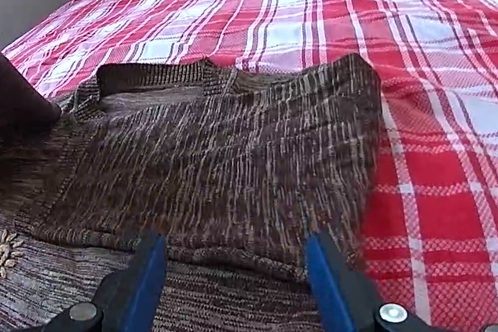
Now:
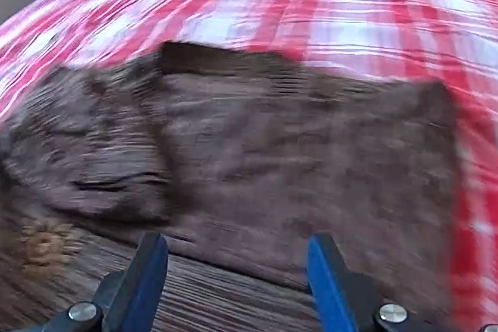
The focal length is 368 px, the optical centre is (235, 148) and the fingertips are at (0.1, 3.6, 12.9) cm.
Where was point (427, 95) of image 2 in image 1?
[341, 72]
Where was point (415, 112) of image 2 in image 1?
[329, 89]
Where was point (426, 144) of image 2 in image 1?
[343, 118]
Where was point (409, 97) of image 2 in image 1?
[325, 77]
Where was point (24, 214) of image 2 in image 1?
out of view
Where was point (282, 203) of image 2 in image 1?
[195, 189]
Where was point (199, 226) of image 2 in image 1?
[123, 220]
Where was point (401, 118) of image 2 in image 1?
[316, 98]
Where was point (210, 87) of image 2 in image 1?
[147, 100]
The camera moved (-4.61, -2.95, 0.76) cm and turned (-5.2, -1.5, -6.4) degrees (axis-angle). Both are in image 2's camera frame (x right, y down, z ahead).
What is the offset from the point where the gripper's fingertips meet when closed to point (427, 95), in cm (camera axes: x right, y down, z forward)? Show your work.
Match in image 1: (341, 72)
Lens distortion: too large to triangulate
Estimated depth ≈ 23.4 cm
Right of the camera ≈ 13.7 cm
Down from the camera ≈ -3.8 cm
From the fingertips = (right, down, depth) - fingertips = (13.7, -3.8, 23.4) - (0.1, 3.6, 12.9) = (13.6, -7.4, 10.5) cm
Between the fingers? no
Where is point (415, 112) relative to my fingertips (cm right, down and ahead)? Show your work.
Match in image 1: (329, 89)
Lens distortion: too large to triangulate
Estimated depth ≈ 23.2 cm
Right of the camera ≈ 12.4 cm
Down from the camera ≈ -2.5 cm
From the fingertips = (right, down, depth) - fingertips = (12.4, -2.5, 23.2) - (0.1, 3.6, 12.9) = (12.3, -6.1, 10.3) cm
Between the fingers? no
